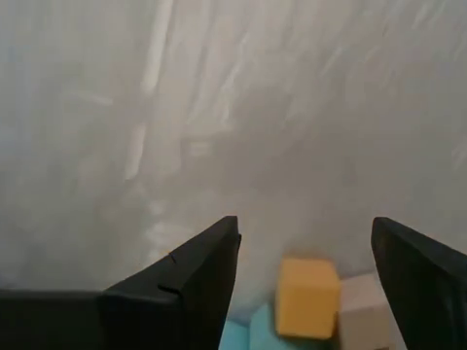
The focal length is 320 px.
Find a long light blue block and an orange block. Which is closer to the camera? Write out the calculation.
Long light blue block: at (235, 335), depth ≈ 18.8 cm
Orange block: at (308, 282), depth ≈ 15.9 cm
Compare the depths: 15.9 < 18.8
Closer to the camera: orange block
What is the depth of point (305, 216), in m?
0.188
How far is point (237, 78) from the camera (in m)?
0.170
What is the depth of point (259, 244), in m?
0.189
